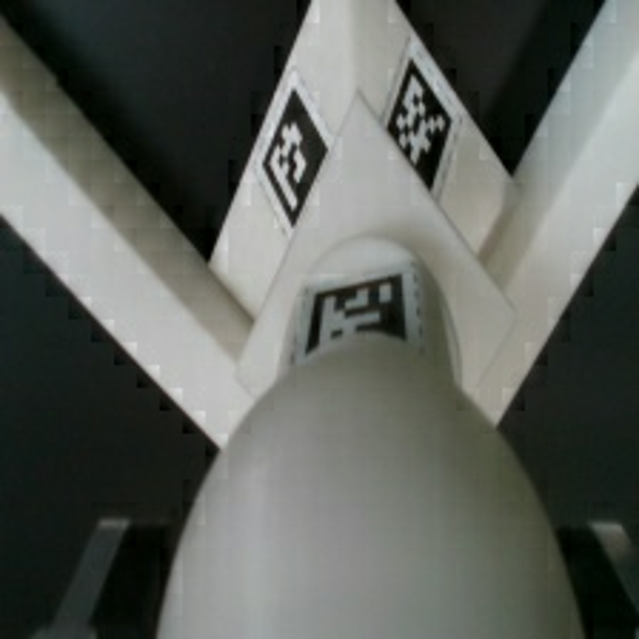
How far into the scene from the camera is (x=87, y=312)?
7.37 inches

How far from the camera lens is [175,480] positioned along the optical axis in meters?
0.21

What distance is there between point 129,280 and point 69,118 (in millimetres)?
43

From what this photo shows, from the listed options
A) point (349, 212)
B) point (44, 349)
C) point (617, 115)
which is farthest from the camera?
point (44, 349)

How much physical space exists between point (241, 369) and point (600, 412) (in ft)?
0.55

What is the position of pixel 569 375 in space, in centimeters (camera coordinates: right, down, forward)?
(10.8, 1.5, 19.9)

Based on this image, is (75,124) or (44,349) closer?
(75,124)

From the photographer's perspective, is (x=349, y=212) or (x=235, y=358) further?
(x=235, y=358)

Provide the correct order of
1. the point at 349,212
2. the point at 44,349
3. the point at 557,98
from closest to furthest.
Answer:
the point at 349,212, the point at 557,98, the point at 44,349

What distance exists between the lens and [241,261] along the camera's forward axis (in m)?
0.17

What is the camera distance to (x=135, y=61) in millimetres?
166

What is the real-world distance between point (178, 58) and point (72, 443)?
0.357ft

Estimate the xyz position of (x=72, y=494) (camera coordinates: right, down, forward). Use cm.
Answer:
(-11.5, 4.6, 20.7)

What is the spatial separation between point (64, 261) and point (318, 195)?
0.09m

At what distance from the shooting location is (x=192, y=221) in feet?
0.59

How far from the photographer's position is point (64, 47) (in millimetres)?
164

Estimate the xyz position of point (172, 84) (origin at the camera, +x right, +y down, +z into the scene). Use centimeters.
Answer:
(-5.6, -4.8, 16.8)

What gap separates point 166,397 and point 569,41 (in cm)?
17.9

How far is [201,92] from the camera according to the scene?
168 mm

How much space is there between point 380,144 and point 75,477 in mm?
170

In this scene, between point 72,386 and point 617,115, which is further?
point 72,386

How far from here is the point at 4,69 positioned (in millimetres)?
146

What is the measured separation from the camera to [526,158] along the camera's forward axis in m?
0.17
